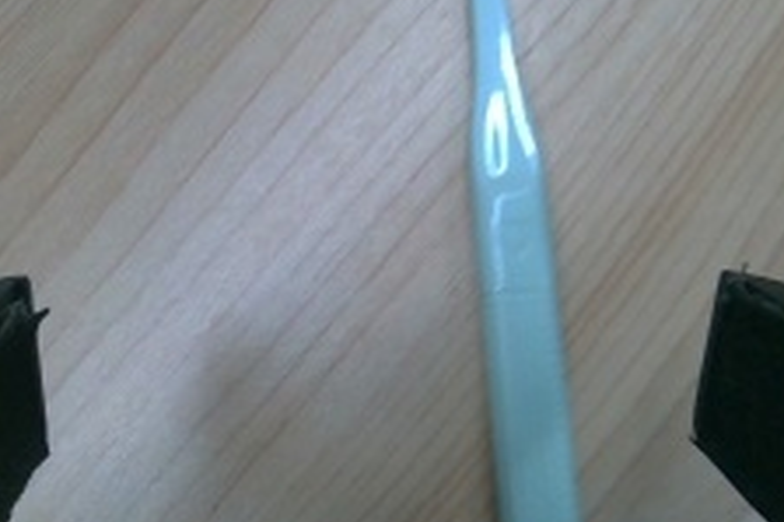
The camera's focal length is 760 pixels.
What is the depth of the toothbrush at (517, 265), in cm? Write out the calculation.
True size ≈ 1.3 cm
Edges: (482, 269), (555, 262)
Apparent size = √((555 - 482)² + (269 - 262)²) = 73 px
Depth = focal length × true size / apparent size = 760 × 1.3 / 73 = 13.5 cm
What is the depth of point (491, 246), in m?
0.13
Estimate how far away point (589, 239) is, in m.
0.13
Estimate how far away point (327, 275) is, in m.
0.14
